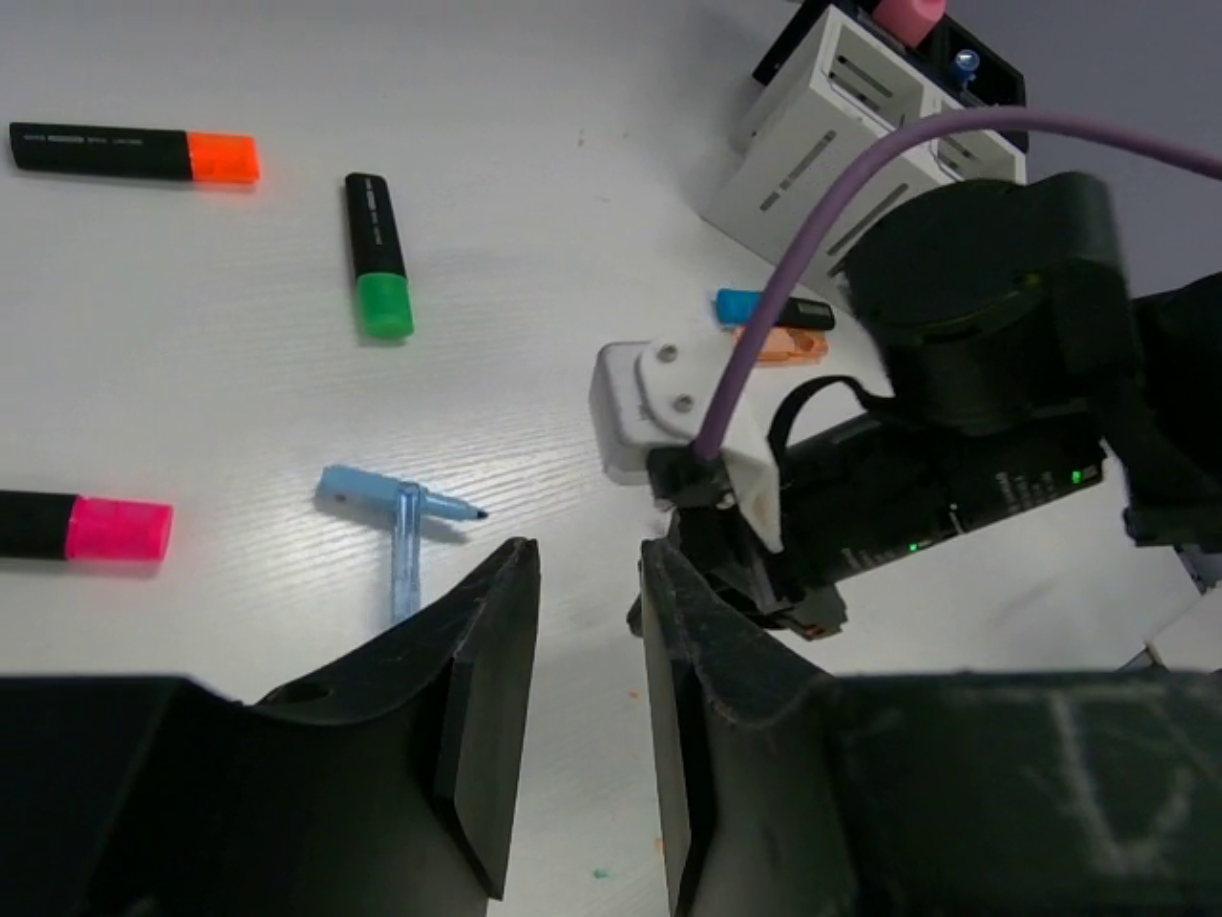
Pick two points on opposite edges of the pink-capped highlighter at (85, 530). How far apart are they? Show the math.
True size ≈ 2.5 cm
Edges: (84, 561), (87, 498)
Size in pixels = √((87 − 84)² + (561 − 498)²) = 63 px
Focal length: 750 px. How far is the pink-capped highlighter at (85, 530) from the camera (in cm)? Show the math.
Depth = focal length × true size ÷ size in pixels = 750 × 2.5 ÷ 63 = 29.8 cm
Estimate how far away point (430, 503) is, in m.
0.362
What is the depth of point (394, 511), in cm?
36.1
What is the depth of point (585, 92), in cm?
55.2
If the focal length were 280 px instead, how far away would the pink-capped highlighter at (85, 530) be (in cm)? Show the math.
Depth = focal length × true size ÷ size in pixels = 280 × 2.5 ÷ 63 = 11.1 cm
